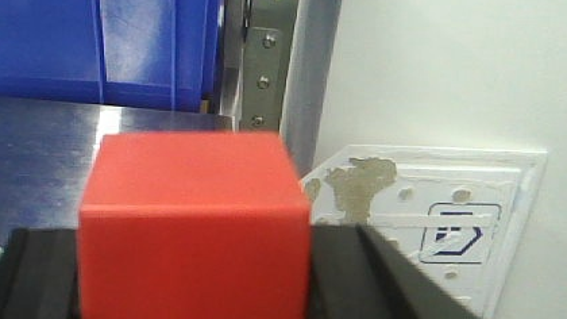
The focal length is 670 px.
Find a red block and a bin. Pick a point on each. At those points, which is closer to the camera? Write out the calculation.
Red block: at (193, 235), depth ≈ 9.8 cm
Bin: at (97, 11), depth ≈ 54.4 cm
Comparison: 9.8 < 54.4
Closer to the camera: red block
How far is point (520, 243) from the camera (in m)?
0.898
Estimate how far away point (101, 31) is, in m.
0.557
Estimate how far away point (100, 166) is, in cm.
11.1
